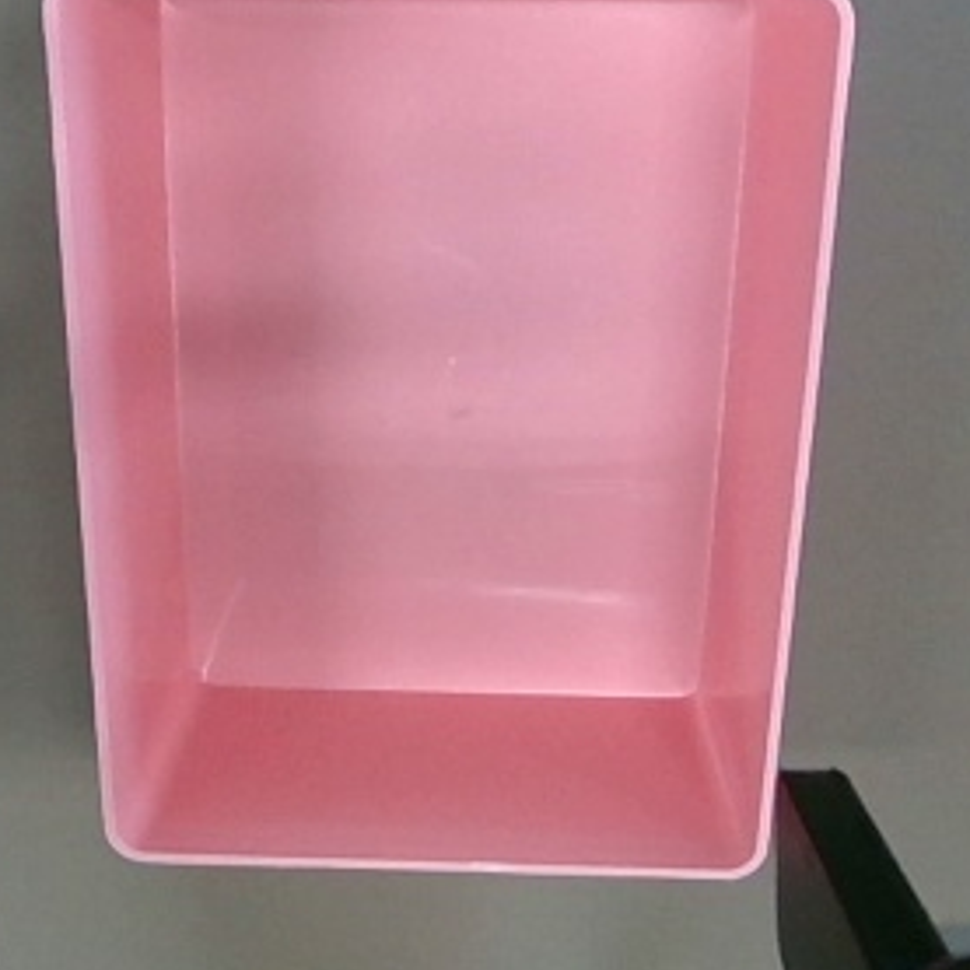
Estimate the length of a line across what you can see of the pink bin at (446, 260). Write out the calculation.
True span ≈ 24.2 cm
Edges: (73, 413), (809, 427)
Span in the image = sqrt((809 - 73)^2 + (427 - 413)^2) = 736 px
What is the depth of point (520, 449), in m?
0.55
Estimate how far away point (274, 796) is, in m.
0.52
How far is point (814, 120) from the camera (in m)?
0.42
